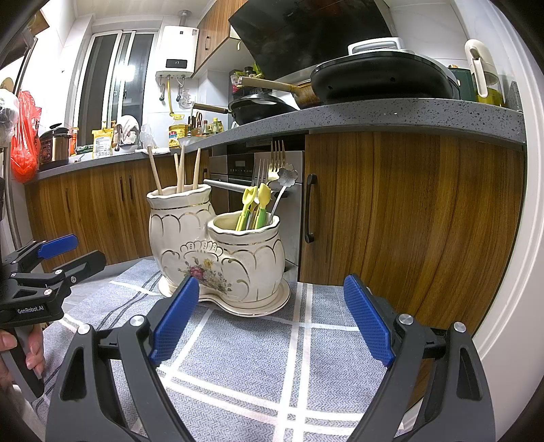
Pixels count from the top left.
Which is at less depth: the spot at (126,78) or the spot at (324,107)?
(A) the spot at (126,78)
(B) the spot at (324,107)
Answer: B
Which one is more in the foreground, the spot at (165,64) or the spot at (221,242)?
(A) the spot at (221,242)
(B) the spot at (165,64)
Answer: A
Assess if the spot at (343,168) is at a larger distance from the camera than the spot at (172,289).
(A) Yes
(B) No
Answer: A
